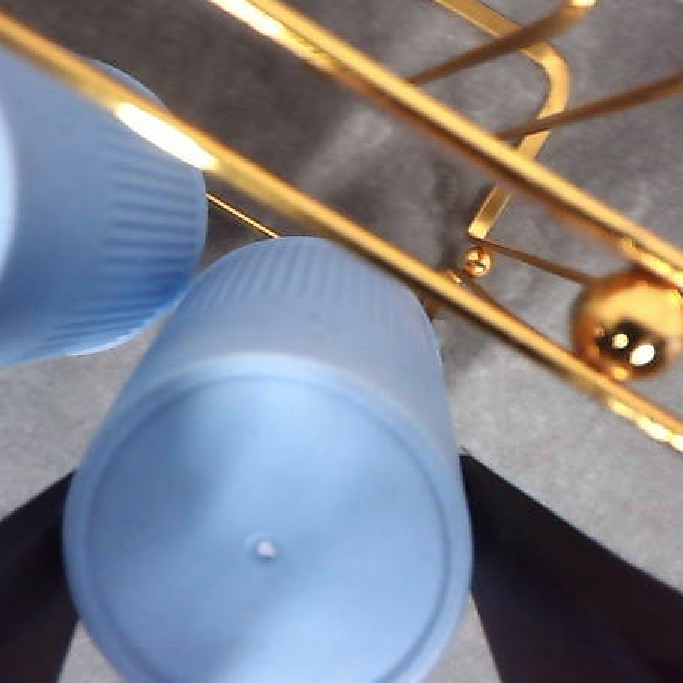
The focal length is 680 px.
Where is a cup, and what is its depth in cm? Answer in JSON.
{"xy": [271, 525], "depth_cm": 9.1}
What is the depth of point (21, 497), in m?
0.26
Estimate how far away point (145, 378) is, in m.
0.09
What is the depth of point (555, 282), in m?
0.22
